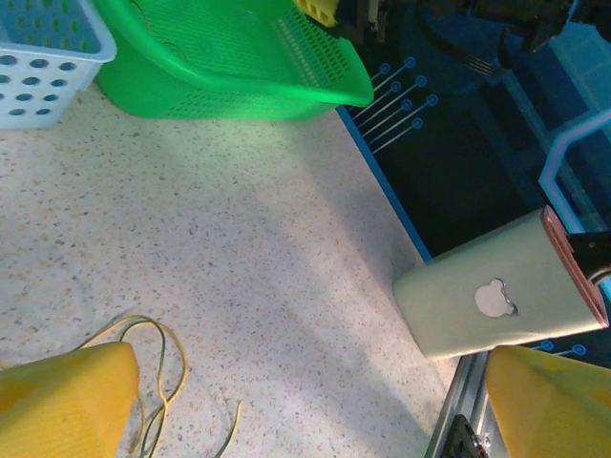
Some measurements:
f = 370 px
Operator: Say whether the white basket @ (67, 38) is left of the gripper. True or false?
Robot: true
Operator: Measured only along the gripper's pointing direction, how far away from the fingertips is the white basket?
Robot: 197 mm
Operator: how far up or down should you move the gripper, in its own frame, to line up on the white basket?
Robot: 74 mm up
